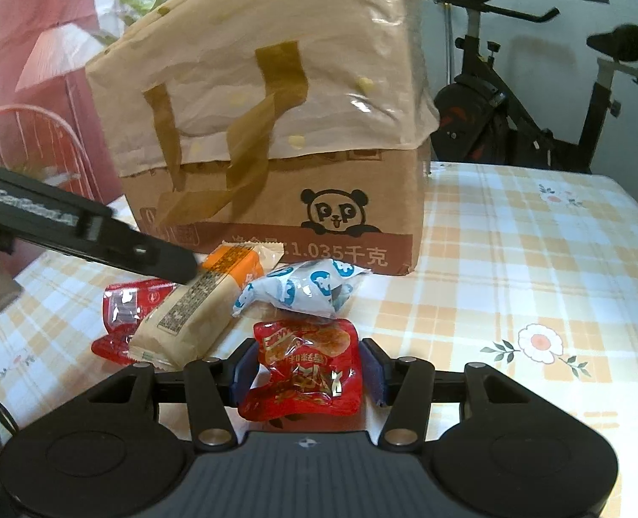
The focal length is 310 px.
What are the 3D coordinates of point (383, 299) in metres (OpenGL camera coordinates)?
(0.042, -0.026, -0.201)

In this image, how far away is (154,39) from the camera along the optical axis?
164mm

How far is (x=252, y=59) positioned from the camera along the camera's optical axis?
159 millimetres

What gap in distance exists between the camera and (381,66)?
0.460 ft

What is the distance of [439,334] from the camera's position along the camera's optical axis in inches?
6.59

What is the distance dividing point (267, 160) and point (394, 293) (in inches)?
4.63

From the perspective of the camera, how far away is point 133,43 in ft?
0.557

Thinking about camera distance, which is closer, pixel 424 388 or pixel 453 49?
pixel 424 388

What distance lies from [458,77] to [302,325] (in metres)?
1.344

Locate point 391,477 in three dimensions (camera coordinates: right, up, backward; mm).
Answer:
(13, -37, -44)

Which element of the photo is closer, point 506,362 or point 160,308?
point 506,362

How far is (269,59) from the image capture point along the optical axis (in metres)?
0.156

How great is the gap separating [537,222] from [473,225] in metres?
0.071

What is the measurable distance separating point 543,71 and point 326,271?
1391mm

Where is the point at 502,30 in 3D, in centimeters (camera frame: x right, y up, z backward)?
(81.8, 101.0, -93.8)

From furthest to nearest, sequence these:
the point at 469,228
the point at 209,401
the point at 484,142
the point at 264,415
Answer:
the point at 484,142 > the point at 469,228 > the point at 264,415 > the point at 209,401

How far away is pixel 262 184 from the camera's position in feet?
0.703

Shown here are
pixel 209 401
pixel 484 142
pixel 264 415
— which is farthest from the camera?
pixel 484 142

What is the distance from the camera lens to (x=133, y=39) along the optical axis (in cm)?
16.8

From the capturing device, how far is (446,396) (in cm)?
8.4

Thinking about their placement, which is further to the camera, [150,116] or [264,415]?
[150,116]

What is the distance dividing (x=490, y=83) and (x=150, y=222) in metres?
1.234

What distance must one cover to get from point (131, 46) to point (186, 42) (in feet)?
0.207
